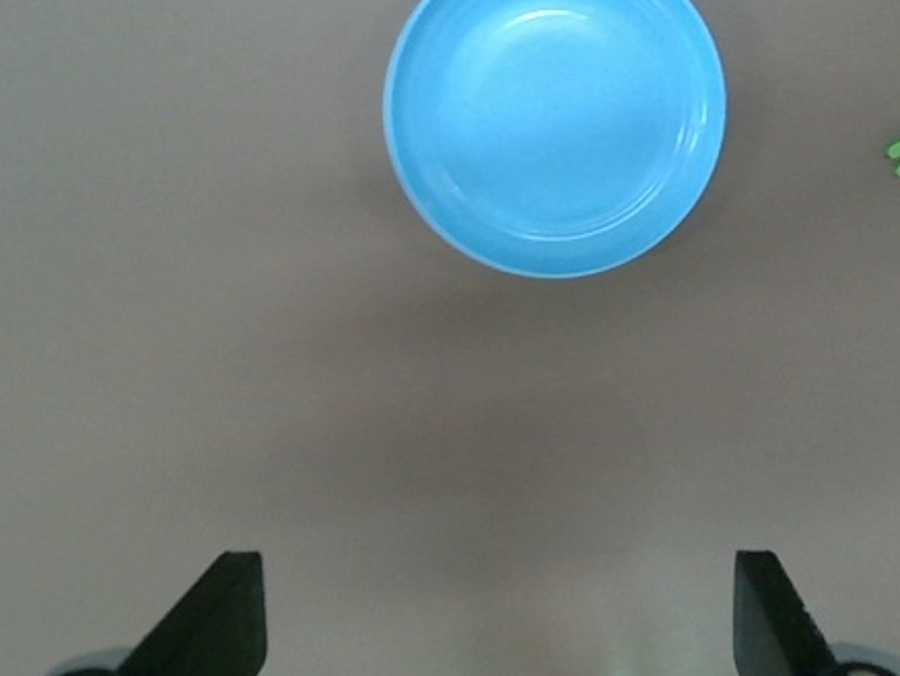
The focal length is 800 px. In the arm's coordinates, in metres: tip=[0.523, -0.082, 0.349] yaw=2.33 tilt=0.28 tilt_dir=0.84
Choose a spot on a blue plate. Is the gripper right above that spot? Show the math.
Blue plate: at (557, 77)
Where the gripper would land: (519, 164)
Offset right in the image ≈ 0.023 m
Offset up in the image ≈ 0.051 m
Image right, in the arm's axes = (cos(yaw), sin(yaw)) = (cos(2.33), sin(2.33)) = (-0.688, 0.725)
Image up, in the arm's axes = (-sin(yaw), cos(yaw)) = (-0.725, -0.688)
Move = offset right · image right + offset up · image up = 0.023 · (-0.688, 0.725) + 0.051 · (-0.725, -0.688) = (-0.053, -0.018) m
Target = tip + move = (0.523, -0.082) + (-0.053, -0.018) = (0.470, -0.100) m
Distance to move = √((-0.053)² + (-0.018)²) = 0.056 m
Lined up (within 0.02 m)? 0.056 ≥ 0.02, so no
